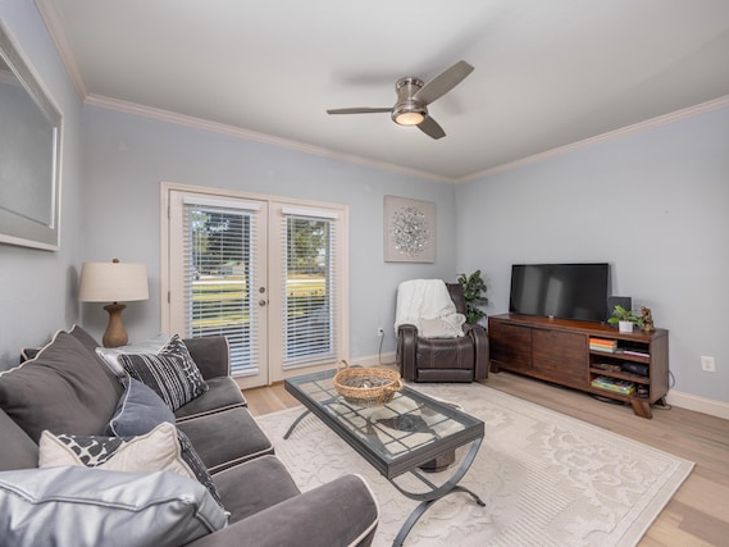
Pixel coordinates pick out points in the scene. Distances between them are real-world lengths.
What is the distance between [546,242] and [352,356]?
8.57 feet

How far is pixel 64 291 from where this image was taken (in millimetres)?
2150

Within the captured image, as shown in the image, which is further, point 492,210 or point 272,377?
point 492,210

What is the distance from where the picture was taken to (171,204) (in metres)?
2.94

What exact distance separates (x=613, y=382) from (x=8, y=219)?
3.96m

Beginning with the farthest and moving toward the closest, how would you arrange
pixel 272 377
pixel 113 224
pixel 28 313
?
pixel 272 377 → pixel 113 224 → pixel 28 313

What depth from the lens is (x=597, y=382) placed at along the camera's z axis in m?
2.83

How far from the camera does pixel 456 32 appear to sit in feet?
6.16

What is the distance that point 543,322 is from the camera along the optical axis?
3.33 metres

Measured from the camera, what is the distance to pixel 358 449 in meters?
1.48

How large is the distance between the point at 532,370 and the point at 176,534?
3.45m

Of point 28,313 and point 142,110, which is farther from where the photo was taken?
point 142,110

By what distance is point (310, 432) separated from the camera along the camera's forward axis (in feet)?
7.79

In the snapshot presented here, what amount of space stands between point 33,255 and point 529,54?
295 centimetres

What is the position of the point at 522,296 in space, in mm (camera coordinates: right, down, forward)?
(1873, 273, 3818)

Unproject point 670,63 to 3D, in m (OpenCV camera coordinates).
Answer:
(2.02, -1.38, 2.10)

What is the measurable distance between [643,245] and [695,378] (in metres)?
1.19

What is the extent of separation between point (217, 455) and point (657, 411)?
3.32 m

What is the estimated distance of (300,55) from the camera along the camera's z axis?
210 centimetres

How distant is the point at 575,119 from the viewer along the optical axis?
2887 mm

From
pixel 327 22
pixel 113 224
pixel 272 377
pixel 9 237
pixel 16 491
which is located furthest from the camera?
pixel 272 377

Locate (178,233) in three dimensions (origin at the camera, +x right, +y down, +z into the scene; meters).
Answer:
(-1.65, -0.35, 2.97)

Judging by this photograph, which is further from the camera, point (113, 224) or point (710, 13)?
point (113, 224)
